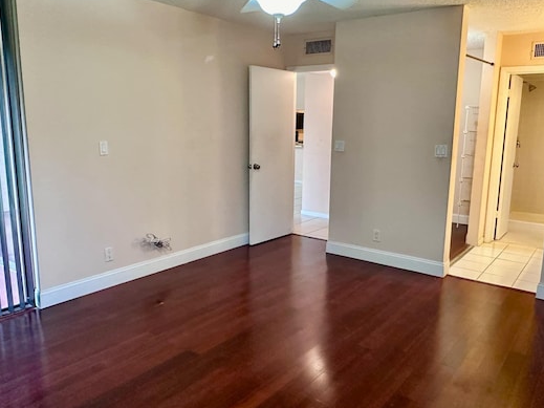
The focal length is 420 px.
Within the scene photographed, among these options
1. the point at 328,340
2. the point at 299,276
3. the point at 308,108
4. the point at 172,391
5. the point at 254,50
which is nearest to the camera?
the point at 172,391

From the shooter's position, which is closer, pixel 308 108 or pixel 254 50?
pixel 254 50

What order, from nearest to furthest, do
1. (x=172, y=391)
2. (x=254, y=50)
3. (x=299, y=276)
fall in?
1. (x=172, y=391)
2. (x=299, y=276)
3. (x=254, y=50)

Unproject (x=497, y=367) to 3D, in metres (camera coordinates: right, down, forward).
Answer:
(1.42, 1.03, 2.62)

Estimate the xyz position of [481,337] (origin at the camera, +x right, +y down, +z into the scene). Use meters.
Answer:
(1.51, 0.96, 2.99)

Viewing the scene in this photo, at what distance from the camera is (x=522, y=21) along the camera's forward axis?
13.7 ft

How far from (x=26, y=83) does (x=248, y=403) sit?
2.72 metres

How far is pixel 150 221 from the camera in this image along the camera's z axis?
4163mm

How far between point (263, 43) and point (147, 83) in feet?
5.82

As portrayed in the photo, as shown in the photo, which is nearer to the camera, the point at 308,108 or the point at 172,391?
the point at 172,391

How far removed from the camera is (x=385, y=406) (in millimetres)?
2261

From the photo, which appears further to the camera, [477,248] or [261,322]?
[477,248]

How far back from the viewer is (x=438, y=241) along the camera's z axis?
4.17m

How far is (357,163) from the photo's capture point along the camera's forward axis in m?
4.58

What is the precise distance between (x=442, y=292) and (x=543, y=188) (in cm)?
367

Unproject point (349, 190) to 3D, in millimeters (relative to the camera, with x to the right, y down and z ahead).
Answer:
(870, -153, 4688)

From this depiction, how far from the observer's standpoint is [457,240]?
5.49 metres

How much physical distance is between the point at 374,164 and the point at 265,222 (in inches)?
63.4

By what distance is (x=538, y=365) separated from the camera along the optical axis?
8.64 feet

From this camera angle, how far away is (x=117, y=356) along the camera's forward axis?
2.77m

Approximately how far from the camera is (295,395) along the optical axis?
2.35 m

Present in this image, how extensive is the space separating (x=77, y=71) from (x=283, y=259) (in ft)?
8.86

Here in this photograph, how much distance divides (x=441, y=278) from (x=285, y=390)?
7.88 ft
